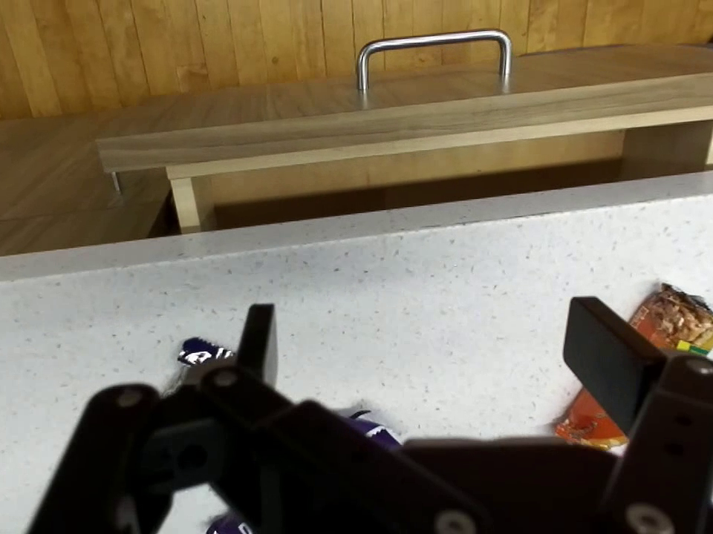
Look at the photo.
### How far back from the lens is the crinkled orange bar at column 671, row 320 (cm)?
32.6 centimeters from the camera.

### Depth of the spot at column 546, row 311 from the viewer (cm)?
It's 33.5 centimeters away.

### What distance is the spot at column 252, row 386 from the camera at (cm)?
10.9 centimeters, roughly.

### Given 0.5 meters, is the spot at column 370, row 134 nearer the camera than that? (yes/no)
yes

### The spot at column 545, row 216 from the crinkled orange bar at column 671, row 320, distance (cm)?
Estimated: 9.8 centimeters.

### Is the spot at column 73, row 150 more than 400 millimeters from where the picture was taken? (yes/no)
yes

